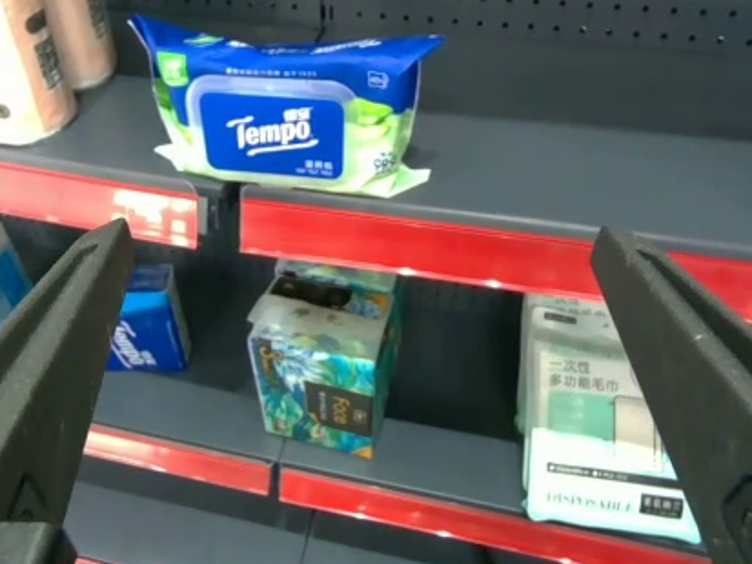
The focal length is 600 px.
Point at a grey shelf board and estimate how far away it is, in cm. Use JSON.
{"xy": [689, 148], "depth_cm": 45.8}
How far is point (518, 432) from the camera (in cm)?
73.6
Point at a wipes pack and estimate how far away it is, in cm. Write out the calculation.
Position in the image: (288, 115)
Opposite edges: (157, 98), (411, 116)
Apparent size = √((411 - 157)² + (116 - 98)²) = 255 px
True size ≈ 17.0 cm
Distance = focal length × true size / apparent size = 600 × 17.0 / 255 = 40.0 cm
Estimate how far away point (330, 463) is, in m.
0.702
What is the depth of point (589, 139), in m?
0.470
